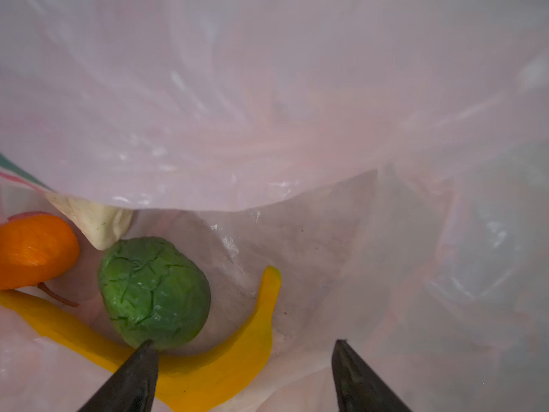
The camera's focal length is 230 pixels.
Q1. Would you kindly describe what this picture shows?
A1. A gripper's two dark fingers reach toward a yellow banana, a round green leafy-looking item, an orange item and a pale item inside a whitish translucent plastic bag.

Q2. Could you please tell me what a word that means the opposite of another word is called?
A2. An antonym

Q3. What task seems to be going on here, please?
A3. The gripper seems to be putting produce into a plastic bag or taking it out.

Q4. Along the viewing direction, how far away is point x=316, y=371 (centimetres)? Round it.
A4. Roughly 17 cm

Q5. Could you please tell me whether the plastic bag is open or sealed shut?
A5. The plastic bag is open.

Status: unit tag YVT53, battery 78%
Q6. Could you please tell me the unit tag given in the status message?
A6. YVT53

